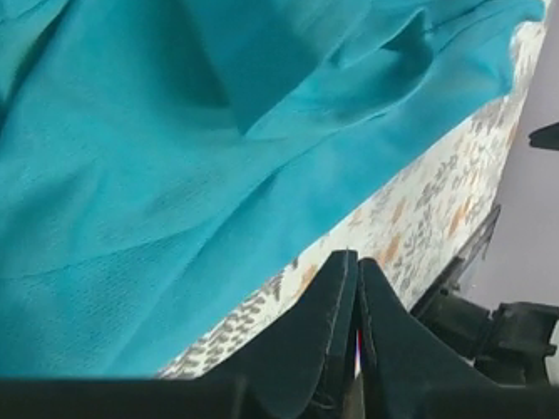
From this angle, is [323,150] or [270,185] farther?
[323,150]

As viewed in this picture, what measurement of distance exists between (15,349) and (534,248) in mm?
895

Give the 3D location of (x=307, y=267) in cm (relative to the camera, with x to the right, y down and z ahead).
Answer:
(1.6, 3.1, 35.5)

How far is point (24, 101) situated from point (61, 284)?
0.047 m

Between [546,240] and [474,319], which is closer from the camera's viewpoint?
[474,319]

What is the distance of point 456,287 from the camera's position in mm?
791

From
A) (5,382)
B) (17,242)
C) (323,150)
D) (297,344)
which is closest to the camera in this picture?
(5,382)

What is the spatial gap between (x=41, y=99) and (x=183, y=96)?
0.044m

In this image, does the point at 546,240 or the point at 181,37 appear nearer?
the point at 181,37

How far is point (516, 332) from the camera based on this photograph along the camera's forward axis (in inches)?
26.28

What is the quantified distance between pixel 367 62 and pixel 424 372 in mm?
173

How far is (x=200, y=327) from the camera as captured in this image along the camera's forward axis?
23.4 cm

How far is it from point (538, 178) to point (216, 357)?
72.5 centimetres

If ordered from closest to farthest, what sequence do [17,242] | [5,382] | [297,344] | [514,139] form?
[5,382] < [297,344] < [17,242] < [514,139]

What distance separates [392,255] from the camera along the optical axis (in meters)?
0.508

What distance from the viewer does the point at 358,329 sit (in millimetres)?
100

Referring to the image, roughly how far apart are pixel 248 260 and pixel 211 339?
0.177 feet

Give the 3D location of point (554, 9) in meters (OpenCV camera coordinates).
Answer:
(0.354, -0.258, 0.802)

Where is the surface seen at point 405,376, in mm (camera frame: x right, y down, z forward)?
(15, 20, 79)

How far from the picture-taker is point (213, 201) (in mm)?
212

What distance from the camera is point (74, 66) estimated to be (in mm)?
159

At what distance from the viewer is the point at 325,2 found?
0.160 metres

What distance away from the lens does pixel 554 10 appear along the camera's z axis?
0.803m
